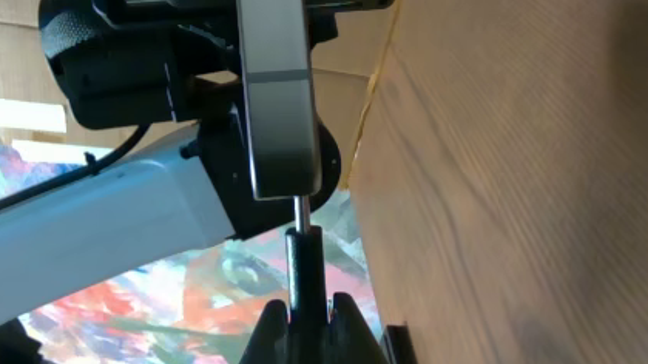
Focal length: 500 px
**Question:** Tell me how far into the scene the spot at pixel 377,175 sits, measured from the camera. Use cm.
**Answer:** 73.4 cm.

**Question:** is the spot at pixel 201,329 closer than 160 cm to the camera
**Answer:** Yes.

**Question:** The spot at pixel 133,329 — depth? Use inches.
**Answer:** 43.4 in.

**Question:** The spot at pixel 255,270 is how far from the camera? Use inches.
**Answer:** 40.2 in.

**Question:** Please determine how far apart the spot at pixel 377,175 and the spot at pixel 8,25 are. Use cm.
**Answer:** 58.3 cm.

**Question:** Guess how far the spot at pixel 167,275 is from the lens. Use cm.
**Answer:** 101.8 cm.

